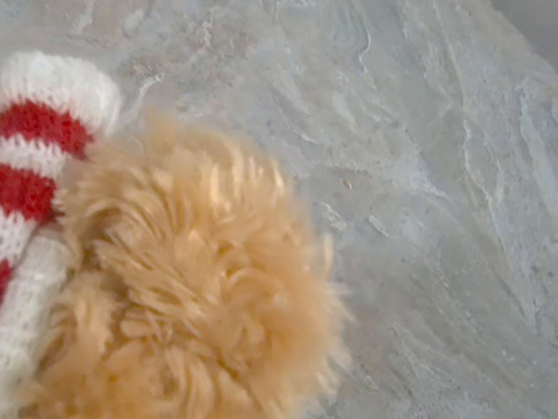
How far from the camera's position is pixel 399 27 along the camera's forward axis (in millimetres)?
661

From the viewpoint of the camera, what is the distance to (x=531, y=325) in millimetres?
475

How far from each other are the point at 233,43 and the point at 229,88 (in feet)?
0.201

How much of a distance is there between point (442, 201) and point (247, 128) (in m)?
0.177

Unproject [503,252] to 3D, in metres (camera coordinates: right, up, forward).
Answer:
(0.177, -0.037, 0.513)

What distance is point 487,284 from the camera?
1.588 feet

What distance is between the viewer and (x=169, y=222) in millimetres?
87

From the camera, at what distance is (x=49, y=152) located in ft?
0.323

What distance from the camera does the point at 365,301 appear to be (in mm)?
428

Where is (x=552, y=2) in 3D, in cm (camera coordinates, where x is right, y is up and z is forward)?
(30.7, 22.1, 77.2)

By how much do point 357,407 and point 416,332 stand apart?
0.080 meters

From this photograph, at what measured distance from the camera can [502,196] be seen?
555 millimetres

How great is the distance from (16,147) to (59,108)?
0.044 ft

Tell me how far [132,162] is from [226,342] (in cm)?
3.3

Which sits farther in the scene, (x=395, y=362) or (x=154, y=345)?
(x=395, y=362)

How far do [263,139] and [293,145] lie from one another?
0.026 metres

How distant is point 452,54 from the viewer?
66.3 cm

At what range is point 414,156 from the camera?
54.4cm

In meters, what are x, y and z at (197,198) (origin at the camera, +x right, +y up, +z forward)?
(-0.014, 0.001, 0.090)
